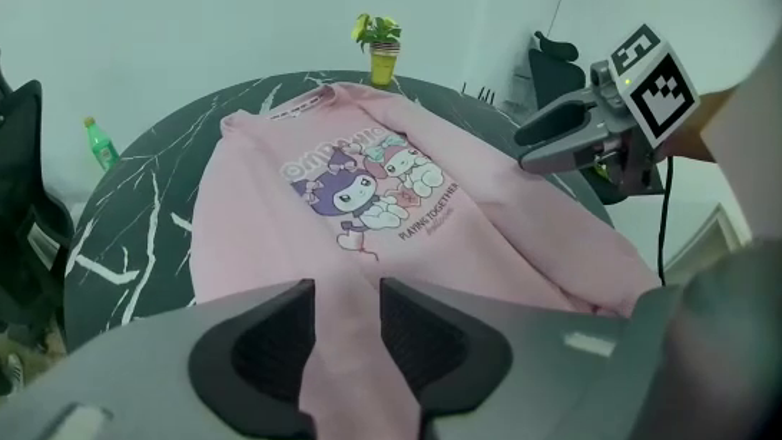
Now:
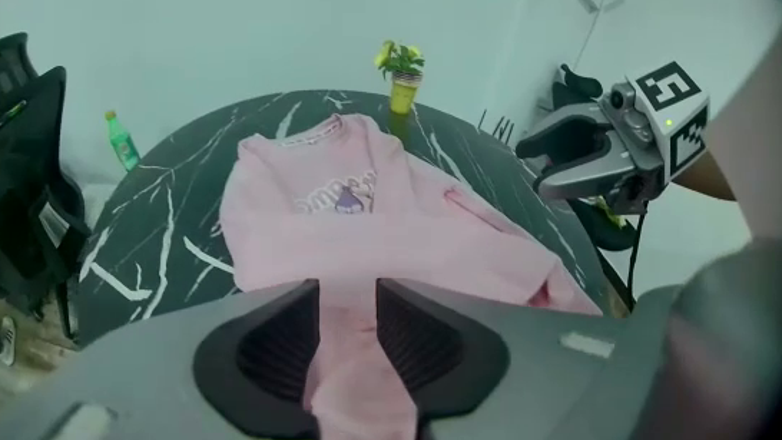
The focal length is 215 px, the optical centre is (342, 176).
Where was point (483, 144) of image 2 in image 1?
[468, 105]
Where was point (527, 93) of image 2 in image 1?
[504, 63]
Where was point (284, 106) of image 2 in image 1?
[264, 89]
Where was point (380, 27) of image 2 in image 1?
[352, 9]
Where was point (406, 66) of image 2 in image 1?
[383, 36]
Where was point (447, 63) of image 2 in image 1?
[423, 39]
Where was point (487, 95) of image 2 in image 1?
[465, 68]
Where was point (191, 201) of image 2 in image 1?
[176, 180]
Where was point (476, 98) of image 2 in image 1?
[454, 72]
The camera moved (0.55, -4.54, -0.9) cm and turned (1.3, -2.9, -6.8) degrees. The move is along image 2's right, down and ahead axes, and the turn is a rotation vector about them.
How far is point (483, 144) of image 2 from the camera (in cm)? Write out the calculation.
In image 1: (468, 105)
Lens distortion: too large to triangulate
Depth by eye: about 45.1 cm
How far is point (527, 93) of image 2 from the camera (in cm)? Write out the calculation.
In image 1: (504, 63)
Lens distortion: too large to triangulate
Depth by eye: about 103.8 cm
